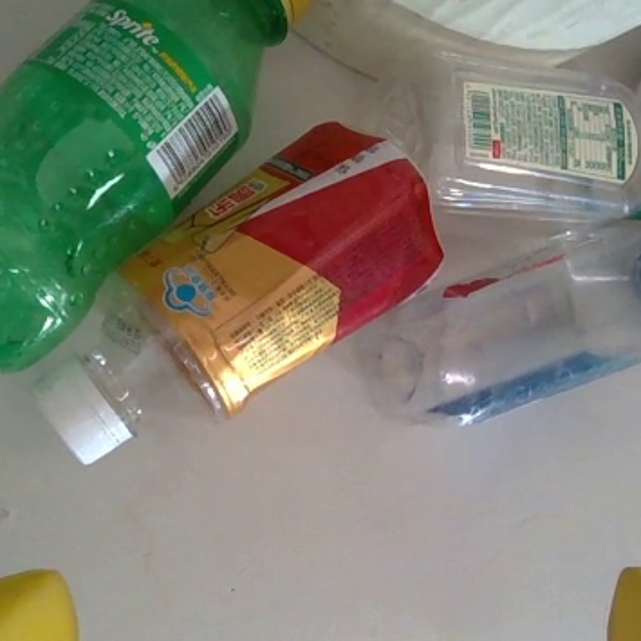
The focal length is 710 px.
Rotate this picture by 180°. Which side is the white printed label @ (542, 130) on relative to the green bottle @ (0, 230), left or right?
left
Which side of the white printed label @ (542, 130) would you tap to send it toward the middle of the picture, left or right?
right
Which side of the green bottle @ (0, 230) would you tap to send it toward the middle of the picture, right or left?
left
